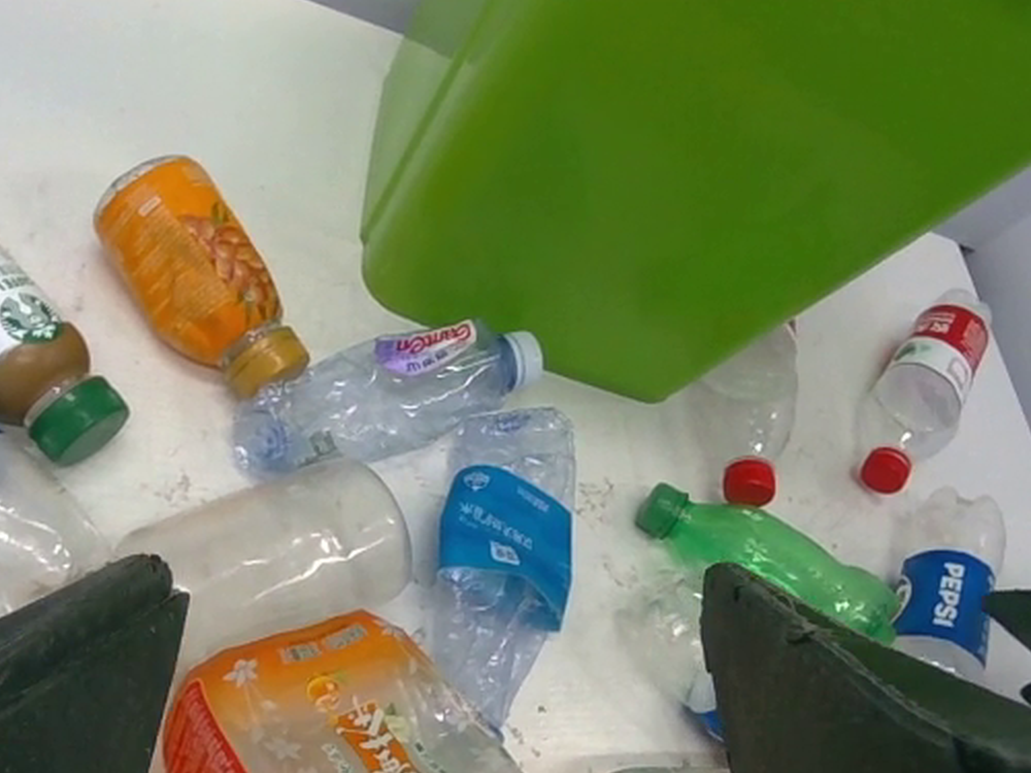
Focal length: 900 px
1. Which side of the frame, left or right, is free of the green bottle at (716, 534)?
Left.
2. To drag a selection box from the center of the green bottle at (716, 534) to the center of the orange-labelled bottle at (182, 252) in top-origin pixel coordinates, would the y displacement be positive or negative?
Negative.
3. If the centre marker had to be moved to sit on the green bottle at (716, 534), should the marker go left or right?
Right.
